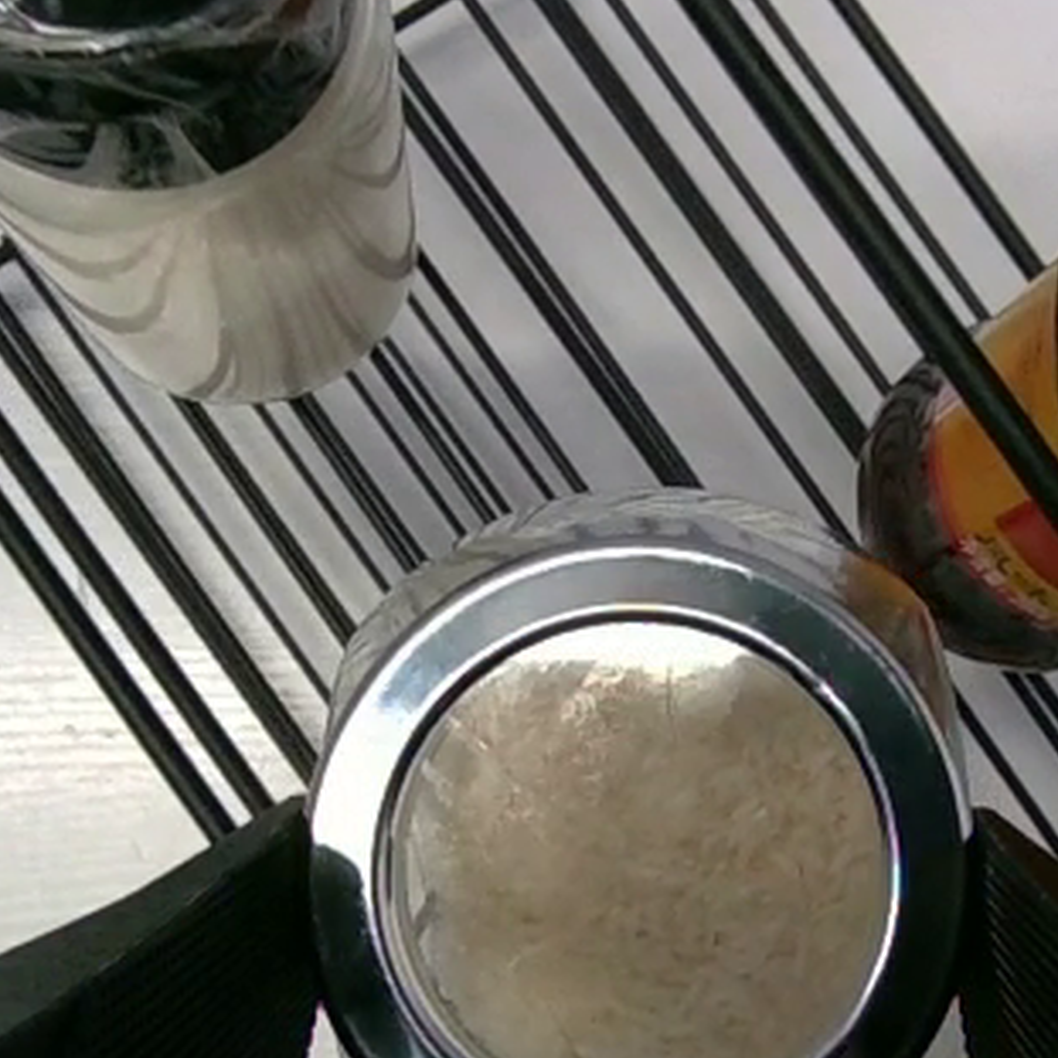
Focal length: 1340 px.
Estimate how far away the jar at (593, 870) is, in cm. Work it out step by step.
True span: about 6.2 cm
Endpoints: (314, 870), (964, 870)
Span in pixels = 964 - 314 = 650 px
Distance from the camera = focal length * true span / span in pixels = 1340 * 6.2 / 650 = 12.8 cm
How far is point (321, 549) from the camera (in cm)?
38.0
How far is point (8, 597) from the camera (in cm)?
36.8
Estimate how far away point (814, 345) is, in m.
0.409
